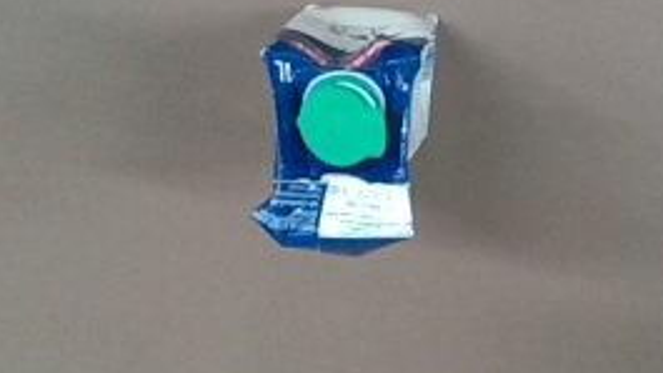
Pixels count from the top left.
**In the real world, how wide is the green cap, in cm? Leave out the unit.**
3.0

